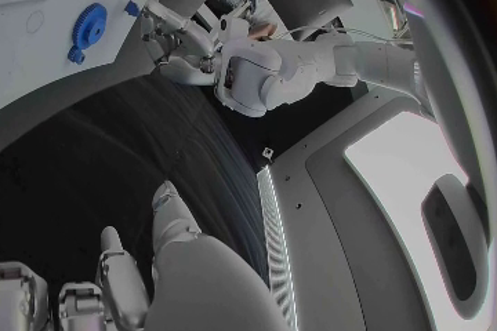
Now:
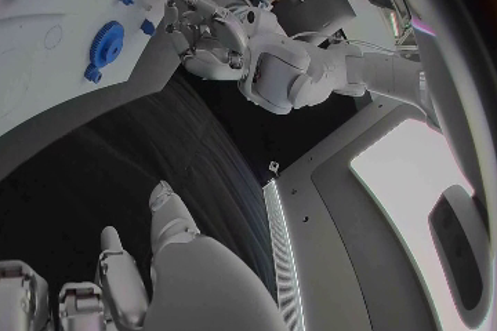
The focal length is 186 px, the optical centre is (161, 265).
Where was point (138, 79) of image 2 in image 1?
[125, 60]
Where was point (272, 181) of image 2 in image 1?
[266, 167]
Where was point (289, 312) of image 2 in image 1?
[281, 296]
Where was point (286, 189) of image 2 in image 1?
[280, 176]
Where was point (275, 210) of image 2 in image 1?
[268, 195]
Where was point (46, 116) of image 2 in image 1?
[31, 98]
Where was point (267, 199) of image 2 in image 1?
[260, 185]
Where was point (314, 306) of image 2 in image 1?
[305, 292]
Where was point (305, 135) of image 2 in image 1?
[300, 123]
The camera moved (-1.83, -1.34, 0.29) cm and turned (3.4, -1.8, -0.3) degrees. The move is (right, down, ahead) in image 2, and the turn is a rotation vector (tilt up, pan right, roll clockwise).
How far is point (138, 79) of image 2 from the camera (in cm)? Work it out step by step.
In image 1: (125, 60)
Lens distortion: too large to triangulate
Depth by eye ≈ 39.2 cm
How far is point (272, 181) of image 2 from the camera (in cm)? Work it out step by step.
In image 1: (266, 167)
Lens distortion: too large to triangulate
Depth by eye ≈ 267.6 cm
